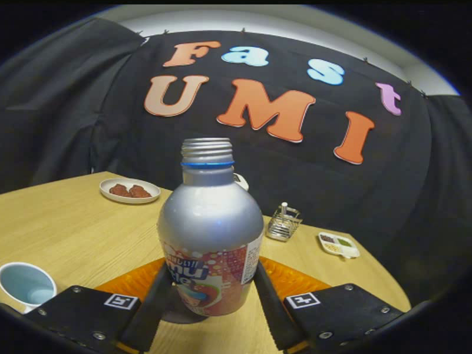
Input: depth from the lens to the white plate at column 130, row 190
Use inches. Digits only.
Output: 26.6
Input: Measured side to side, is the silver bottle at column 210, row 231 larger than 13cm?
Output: no
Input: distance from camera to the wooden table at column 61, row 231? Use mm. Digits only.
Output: 317
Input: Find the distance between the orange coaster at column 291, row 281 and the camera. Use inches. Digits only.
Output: 4.0
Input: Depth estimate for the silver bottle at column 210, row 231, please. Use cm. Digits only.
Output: 9.6
